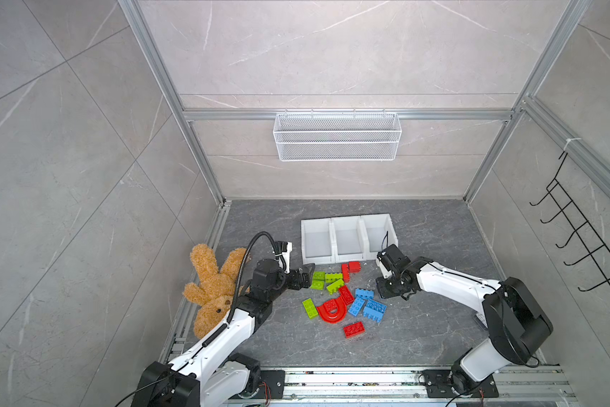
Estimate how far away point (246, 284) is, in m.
0.66
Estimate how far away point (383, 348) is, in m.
0.82
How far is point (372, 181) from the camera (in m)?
1.20
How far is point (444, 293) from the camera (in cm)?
58.7
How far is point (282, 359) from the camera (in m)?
0.80
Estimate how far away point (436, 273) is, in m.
0.60
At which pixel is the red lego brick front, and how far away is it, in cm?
(356, 328), 83.5 cm
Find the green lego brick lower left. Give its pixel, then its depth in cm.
(318, 285), 94.5 cm
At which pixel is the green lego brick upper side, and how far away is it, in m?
(328, 278), 0.944 m
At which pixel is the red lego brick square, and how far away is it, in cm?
(354, 267), 98.1 cm
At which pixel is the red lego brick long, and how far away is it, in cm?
(345, 271), 96.5 cm
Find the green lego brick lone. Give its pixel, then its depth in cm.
(310, 309), 87.6 cm
